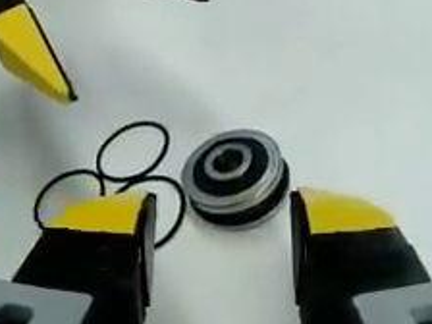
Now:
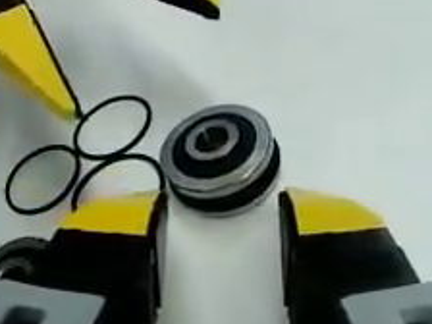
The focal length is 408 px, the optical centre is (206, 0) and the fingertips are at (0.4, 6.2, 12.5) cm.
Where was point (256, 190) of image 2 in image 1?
[268, 206]
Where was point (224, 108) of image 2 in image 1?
[238, 133]
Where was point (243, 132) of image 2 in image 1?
[256, 154]
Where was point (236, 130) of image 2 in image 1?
[249, 152]
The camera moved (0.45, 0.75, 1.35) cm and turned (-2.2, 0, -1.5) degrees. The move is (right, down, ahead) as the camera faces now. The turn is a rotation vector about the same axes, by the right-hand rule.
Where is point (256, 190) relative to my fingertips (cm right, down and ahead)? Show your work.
In image 1: (268, 206)
Lens distortion: too large to triangulate
Depth ≈ 12.8 cm
Right of the camera ≈ 1.7 cm
Down from the camera ≈ 6.5 cm
From the fingertips = (right, down, depth) − fingertips = (1.7, 6.5, 12.8) − (0.4, 6.2, 12.5) = (1.3, 0.3, 0.3) cm
Between the fingers? yes
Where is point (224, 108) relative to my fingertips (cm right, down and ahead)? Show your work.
In image 1: (238, 133)
Lens distortion: small
Corrected for the turn = (238, 133) rotated by (2.2, 0, 1.5) degrees = (234, 117)
Disparity in x = 234 − 224 = 10 px
Pixels from centre = 234 − 206 = 28 px
Depth = (focal length × move right − pixels from centre × move ahead) / disparity = (408 × 0.45 − 28 × 1.35) / 10 = (183.6 − 37.8) / 10 = 145.8 / 10 = 14.6 cm
Right of the camera = (x − centre x) × depth / focal length = (224 − 206) × 14.6 / 408 = 0.6 cm
Down from the camera = (y − centre y) × depth / focal length = (108 − 0) × 14.6 / 408 = 3.9 cm
From the fingertips = (right, down, depth) − fingertips = (0.6, 3.9, 14.6) − (0.4, 6.2, 12.5) = (0.2, -2.3, 2.1) cm
Between the fingers? no
